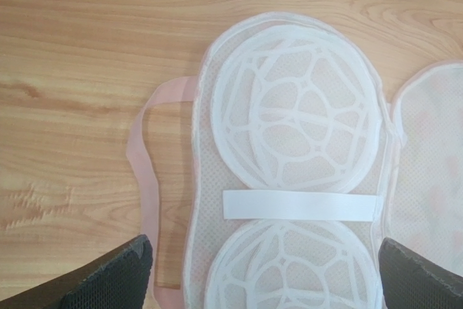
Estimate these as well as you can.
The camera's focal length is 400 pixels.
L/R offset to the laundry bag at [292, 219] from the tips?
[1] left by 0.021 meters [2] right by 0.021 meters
[2]
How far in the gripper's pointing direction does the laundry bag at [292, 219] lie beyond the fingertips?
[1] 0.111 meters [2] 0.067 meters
[1]
